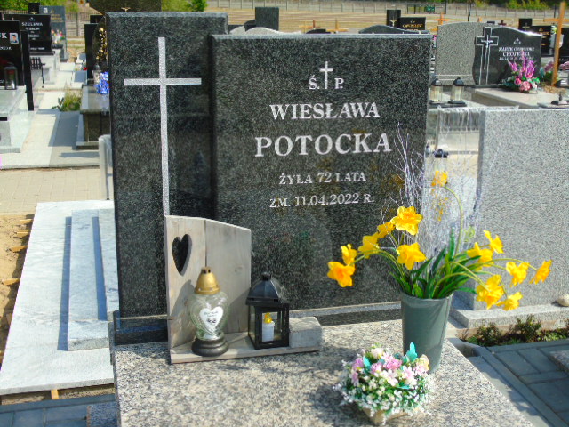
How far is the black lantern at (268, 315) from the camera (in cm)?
231.6
